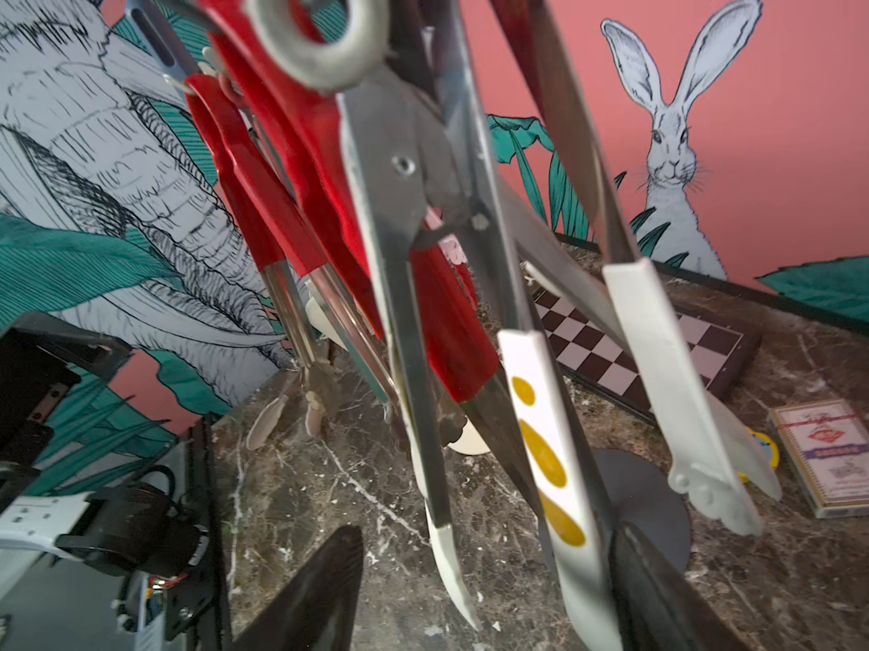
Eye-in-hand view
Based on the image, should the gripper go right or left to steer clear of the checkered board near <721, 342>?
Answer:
left
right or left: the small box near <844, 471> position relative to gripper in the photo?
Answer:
right
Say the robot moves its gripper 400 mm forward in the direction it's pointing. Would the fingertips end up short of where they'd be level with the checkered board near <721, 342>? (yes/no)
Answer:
no
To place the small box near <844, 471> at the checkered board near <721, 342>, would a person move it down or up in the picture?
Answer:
up
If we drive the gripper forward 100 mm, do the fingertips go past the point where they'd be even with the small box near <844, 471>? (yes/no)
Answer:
no
